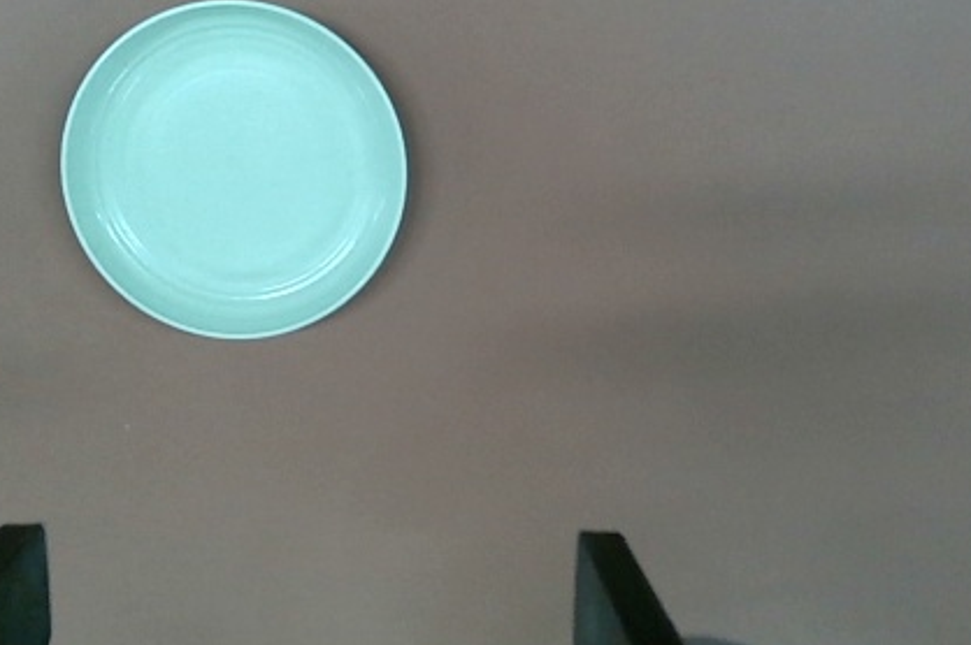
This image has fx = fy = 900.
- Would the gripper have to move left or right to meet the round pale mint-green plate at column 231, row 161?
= left
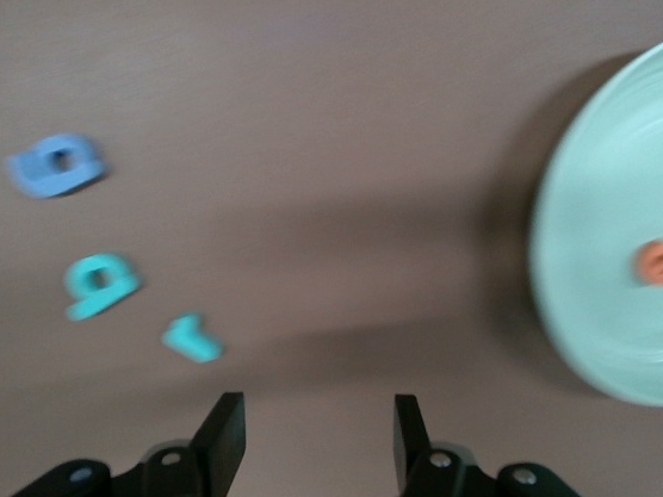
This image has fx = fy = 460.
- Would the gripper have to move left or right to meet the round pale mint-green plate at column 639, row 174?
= right
